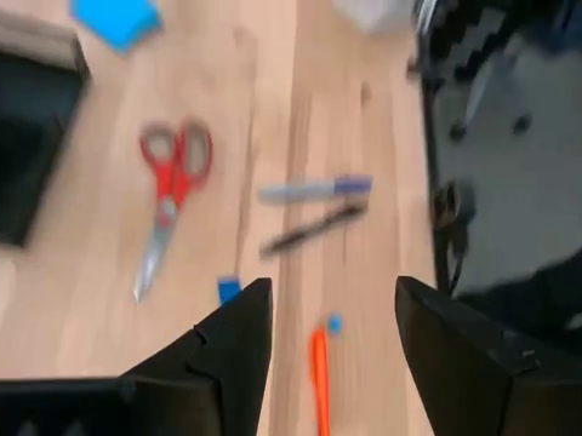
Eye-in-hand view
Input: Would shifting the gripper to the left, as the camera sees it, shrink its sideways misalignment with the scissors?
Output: Yes
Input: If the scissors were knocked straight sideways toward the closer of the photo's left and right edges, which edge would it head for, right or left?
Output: Left
